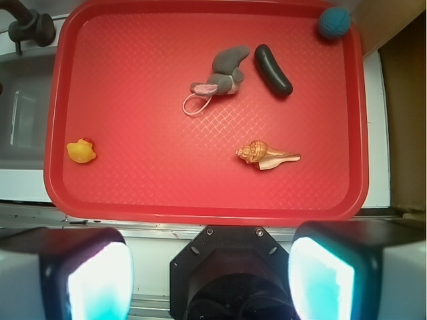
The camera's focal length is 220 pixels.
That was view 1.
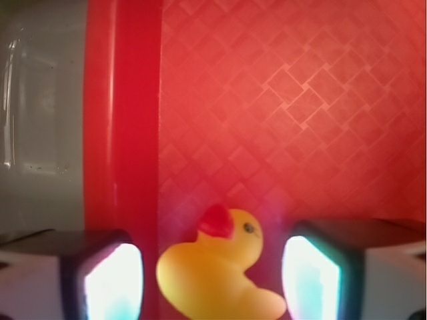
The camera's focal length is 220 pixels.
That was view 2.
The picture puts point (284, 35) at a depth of 8.0 cm.
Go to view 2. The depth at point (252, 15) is 8.3 cm.
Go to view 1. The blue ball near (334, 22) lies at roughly 27.7 cm from the camera.
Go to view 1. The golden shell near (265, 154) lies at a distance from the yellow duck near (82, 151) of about 23.9 cm.
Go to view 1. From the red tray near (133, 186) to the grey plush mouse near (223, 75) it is 18.9 cm.
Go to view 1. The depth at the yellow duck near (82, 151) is 28.5 cm.
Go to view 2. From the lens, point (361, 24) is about 7.8 cm away.
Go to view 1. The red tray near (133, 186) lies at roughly 29.6 cm from the camera.
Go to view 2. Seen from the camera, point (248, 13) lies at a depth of 8.4 cm.
